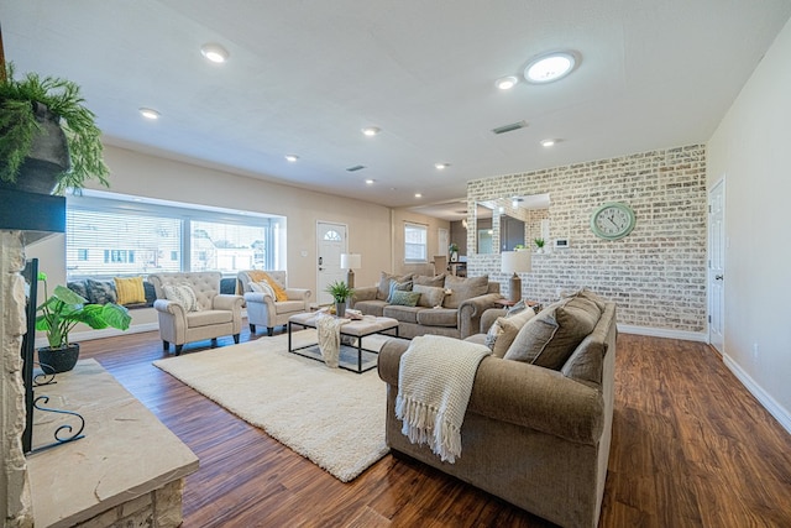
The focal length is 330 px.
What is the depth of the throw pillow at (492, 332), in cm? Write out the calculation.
Endpoints: (500, 318), (485, 345)
Actual size ≈ 16.9 cm
Size in pixels = √((500 - 485)² + (345 - 318)²) = 31 px
Depth = focal length × actual size / size in pixels = 330 × 16.9 / 31 = 179.9 cm
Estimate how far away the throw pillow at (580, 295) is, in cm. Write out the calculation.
Endpoints: (560, 291), (604, 307)
Actual size ≈ 30.8 cm
Size in pixels = √((604 - 560)² + (307 - 291)²) = 47 px
Depth = focal length × actual size / size in pixels = 330 × 30.8 / 47 = 216.3 cm
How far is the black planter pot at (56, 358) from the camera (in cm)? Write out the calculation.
Endpoints: (38, 360), (79, 355)
Actual size ≈ 27.3 cm
Size in pixels = √((79 - 38)² + (360 - 355)²) = 41 px
Depth = focal length × actual size / size in pixels = 330 × 27.3 / 41 = 219.7 cm
